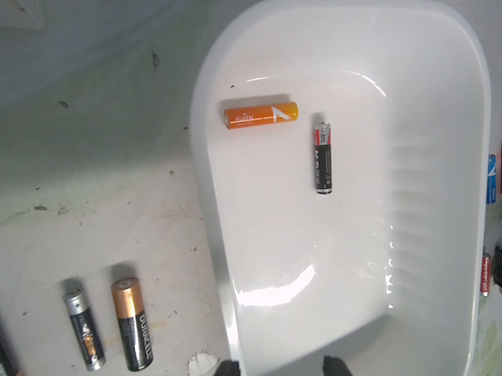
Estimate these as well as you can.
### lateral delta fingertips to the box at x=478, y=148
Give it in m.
0.113 m right

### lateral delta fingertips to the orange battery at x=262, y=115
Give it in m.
0.011 m left

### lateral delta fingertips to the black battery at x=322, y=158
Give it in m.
0.026 m right

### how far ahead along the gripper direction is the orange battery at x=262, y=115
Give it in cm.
10.4 cm

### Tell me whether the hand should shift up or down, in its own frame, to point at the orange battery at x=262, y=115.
up

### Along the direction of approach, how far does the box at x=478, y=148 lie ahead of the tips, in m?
0.098 m

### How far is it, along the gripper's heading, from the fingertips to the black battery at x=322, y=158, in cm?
11.6 cm

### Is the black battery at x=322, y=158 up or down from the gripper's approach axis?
up

